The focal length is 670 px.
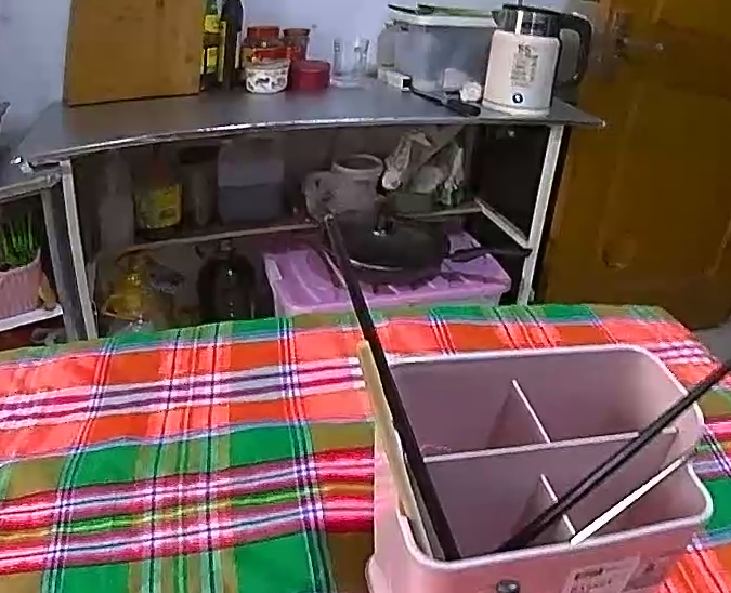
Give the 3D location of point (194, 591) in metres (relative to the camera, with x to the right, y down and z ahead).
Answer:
(-0.102, 0.157, 0.340)

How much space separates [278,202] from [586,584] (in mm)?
1440

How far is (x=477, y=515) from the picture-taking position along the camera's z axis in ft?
0.949

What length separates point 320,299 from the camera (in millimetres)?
1444

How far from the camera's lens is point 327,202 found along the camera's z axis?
5.418 ft

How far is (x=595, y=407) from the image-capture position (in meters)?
0.335

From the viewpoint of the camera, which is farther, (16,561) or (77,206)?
(77,206)

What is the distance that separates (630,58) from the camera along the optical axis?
1472 mm

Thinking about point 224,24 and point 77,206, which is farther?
point 224,24

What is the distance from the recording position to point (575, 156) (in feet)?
5.170

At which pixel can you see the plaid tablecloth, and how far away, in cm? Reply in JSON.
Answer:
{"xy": [108, 583], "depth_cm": 34.2}

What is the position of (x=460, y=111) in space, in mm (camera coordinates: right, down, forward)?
(179, -388, 1342)

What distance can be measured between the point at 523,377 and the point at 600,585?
0.359ft

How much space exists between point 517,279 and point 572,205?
0.819ft

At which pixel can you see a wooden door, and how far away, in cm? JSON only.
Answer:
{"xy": [693, 75], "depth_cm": 154.2}

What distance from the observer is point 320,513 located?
1.267 feet

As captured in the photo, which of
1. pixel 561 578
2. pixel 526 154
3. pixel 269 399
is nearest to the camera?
pixel 561 578

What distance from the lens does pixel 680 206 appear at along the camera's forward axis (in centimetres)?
176.3

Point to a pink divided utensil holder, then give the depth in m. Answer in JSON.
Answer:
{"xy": [607, 572], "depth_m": 0.269}

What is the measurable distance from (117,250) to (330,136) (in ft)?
1.953
